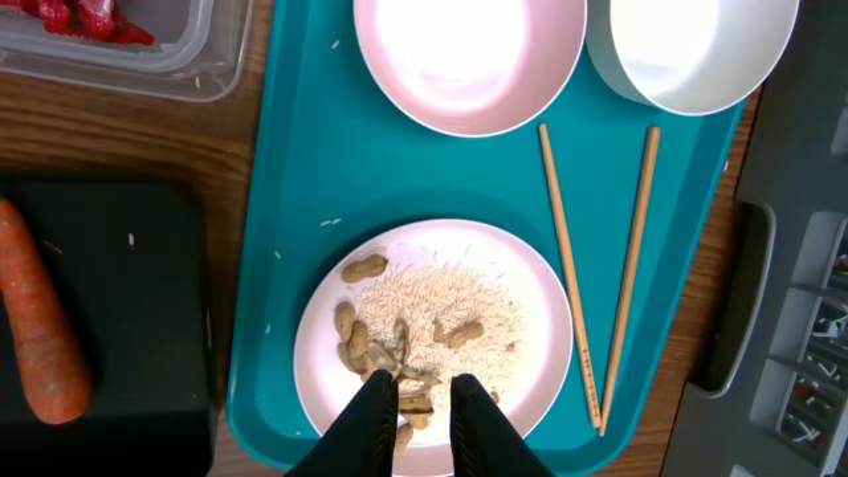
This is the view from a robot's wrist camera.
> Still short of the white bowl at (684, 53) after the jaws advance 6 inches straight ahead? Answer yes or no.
yes
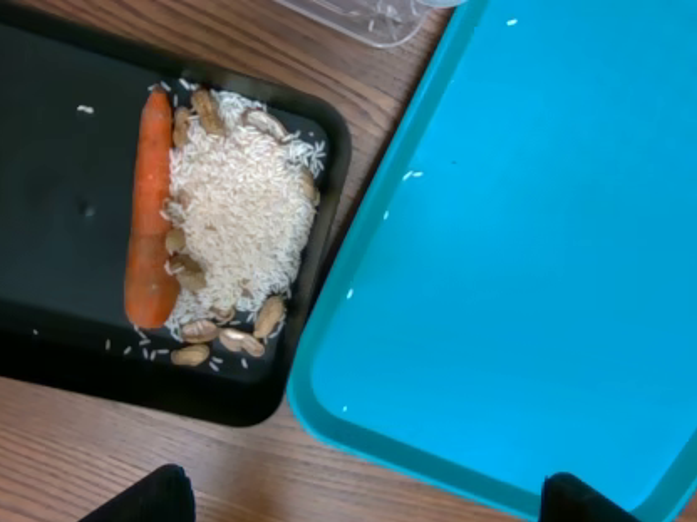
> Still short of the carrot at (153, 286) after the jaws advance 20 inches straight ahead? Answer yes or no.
no
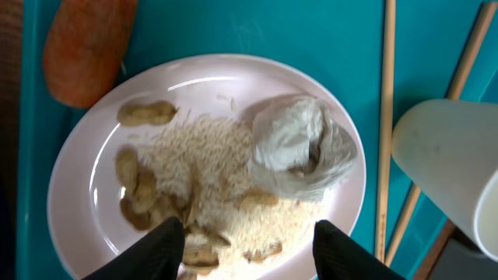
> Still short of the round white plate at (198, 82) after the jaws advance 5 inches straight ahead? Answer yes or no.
no
